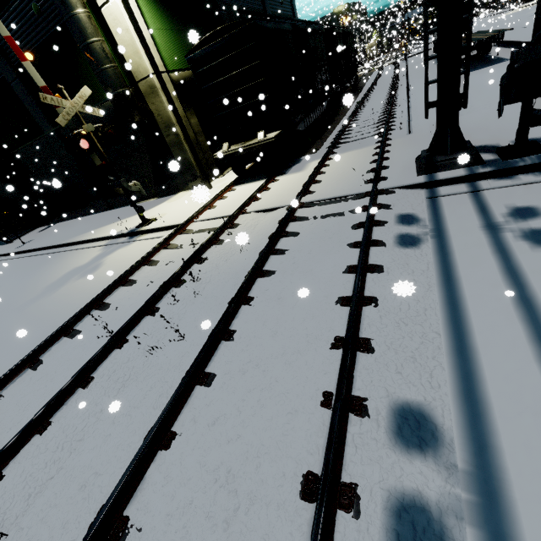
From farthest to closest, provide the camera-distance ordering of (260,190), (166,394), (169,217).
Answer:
(169,217) → (260,190) → (166,394)

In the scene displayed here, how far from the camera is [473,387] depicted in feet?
9.29

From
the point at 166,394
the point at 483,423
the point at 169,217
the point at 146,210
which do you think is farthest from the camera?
the point at 146,210

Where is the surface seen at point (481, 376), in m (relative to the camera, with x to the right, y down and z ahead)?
(2.25, 1.13, 2.88)

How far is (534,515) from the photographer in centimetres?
201

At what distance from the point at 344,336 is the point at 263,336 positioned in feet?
4.03

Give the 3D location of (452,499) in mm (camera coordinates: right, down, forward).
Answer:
(1467, 1841, 2178)

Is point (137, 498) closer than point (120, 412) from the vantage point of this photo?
Yes

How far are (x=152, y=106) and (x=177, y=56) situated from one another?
10.0ft

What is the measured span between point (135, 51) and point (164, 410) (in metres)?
13.7

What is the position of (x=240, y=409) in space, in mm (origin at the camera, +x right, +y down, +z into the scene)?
(-367, 1701, 3309)

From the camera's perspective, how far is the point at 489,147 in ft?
22.1

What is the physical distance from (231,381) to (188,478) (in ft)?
3.68

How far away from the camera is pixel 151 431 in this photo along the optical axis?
321cm

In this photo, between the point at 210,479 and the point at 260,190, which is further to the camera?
the point at 260,190

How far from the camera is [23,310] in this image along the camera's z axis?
8.86 meters

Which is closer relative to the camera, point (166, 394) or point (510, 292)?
point (510, 292)

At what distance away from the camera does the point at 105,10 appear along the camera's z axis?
10.4 meters

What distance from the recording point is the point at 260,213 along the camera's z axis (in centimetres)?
848

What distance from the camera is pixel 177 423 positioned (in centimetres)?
341

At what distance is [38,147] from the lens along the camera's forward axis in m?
15.2

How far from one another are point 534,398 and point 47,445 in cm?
602

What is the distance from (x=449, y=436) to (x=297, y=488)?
1476 mm
